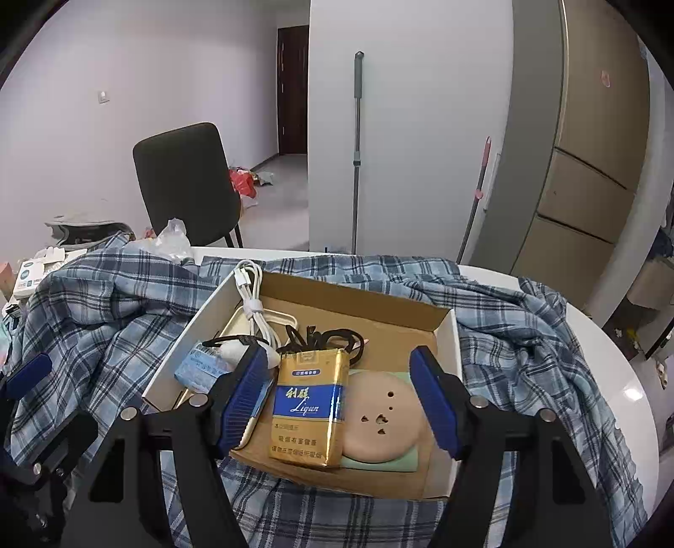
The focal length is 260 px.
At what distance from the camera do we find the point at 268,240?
6.095 ft

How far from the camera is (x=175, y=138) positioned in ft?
2.220

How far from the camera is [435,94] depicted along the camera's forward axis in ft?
2.874

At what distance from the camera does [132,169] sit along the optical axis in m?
1.245

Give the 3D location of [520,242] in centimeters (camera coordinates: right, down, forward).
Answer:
(70.9, -15.2, 80.6)

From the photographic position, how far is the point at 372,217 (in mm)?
1333

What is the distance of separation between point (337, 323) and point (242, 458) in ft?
0.554

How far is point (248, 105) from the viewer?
8.195ft

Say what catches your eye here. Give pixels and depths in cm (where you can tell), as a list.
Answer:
- gold pack (310, 405): 16.8 cm
- coiled white cable (253, 304)
- pink round puff (379, 417): 18.0 cm
- white round table (611, 380)
- blue plaid shirt (105, 304)
- blue tissue pack (198, 367): 18.6 cm

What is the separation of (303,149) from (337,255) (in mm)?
3825

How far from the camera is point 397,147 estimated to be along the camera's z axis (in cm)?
107.8

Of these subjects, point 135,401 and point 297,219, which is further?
point 297,219

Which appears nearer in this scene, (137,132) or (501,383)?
(501,383)

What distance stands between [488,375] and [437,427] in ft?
0.652

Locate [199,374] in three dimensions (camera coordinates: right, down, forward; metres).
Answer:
(-0.113, 0.076, 0.183)

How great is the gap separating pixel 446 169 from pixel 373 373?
1.189 metres

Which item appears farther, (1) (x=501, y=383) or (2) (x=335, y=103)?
(2) (x=335, y=103)

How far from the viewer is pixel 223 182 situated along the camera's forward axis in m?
0.932
